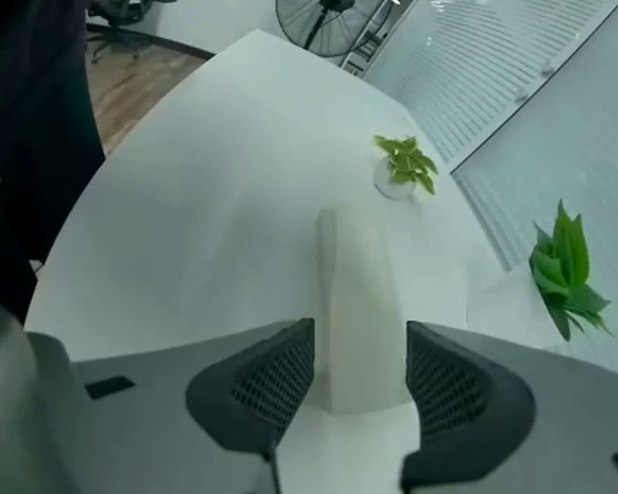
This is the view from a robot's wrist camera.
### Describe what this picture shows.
A gripper with two dark, textured fingers reaches toward a long pale object on a white table in an indoor room.

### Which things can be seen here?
There is a white table, a long pale object, two green plants, a fan, part of a chair and a gripper.

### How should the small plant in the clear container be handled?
Gently and upright, holding the container.

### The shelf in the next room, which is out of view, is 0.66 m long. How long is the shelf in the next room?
The shelf in the next room is 0.66 m long.

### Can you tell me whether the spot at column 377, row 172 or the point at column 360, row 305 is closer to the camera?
the point at column 360, row 305

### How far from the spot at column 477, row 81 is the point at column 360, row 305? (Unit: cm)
73.6 cm

